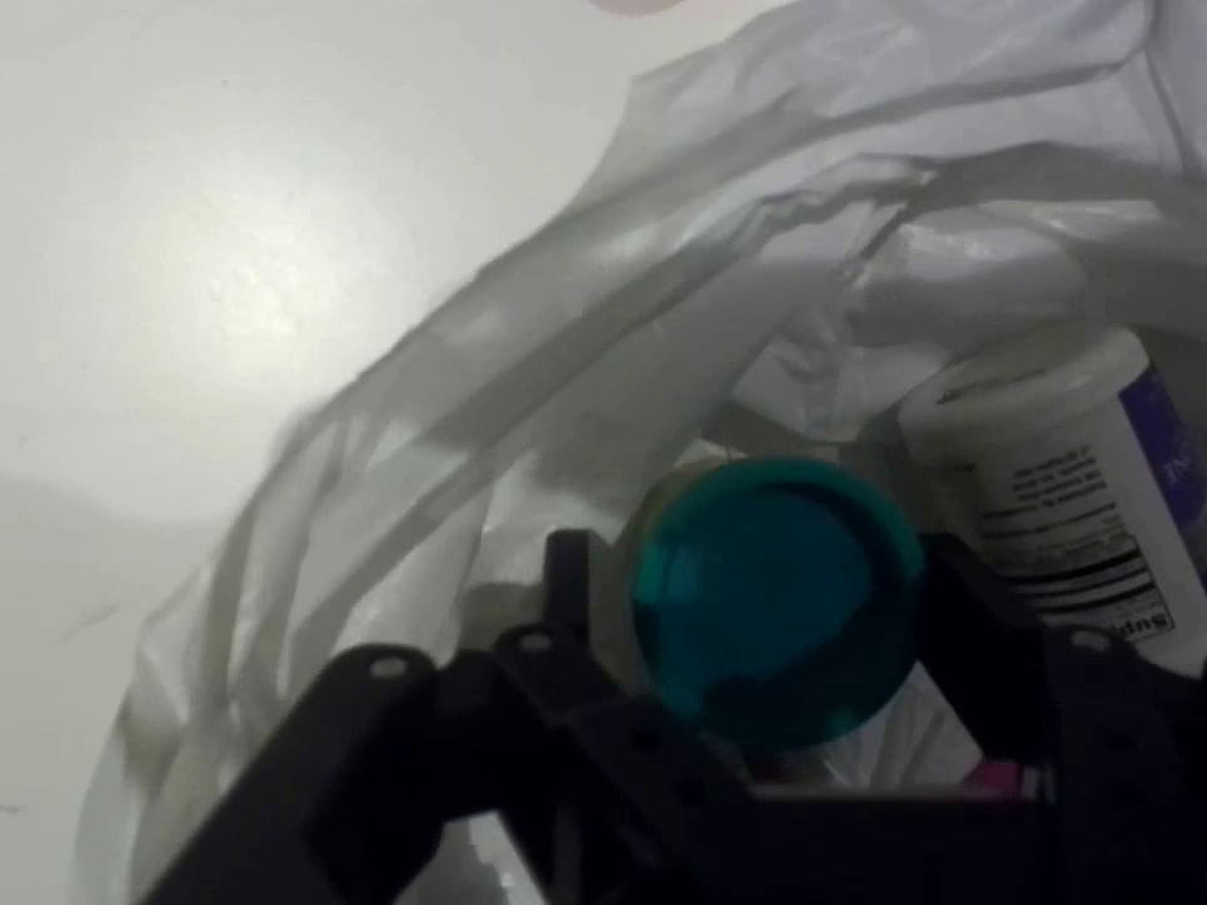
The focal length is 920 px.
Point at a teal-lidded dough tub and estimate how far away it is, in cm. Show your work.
Position in the image: (776, 610)
Opposite edges: (755, 754), (776, 457)
Apparent size = √((776 - 755)² + (754 - 457)²) = 298 px
Real size ≈ 5.0 cm
Distance from the camera = focal length · real size / apparent size = 920 · 5.0 / 298 = 15.4 cm
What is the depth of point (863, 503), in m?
0.15
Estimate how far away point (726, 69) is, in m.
0.12
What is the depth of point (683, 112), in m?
0.12
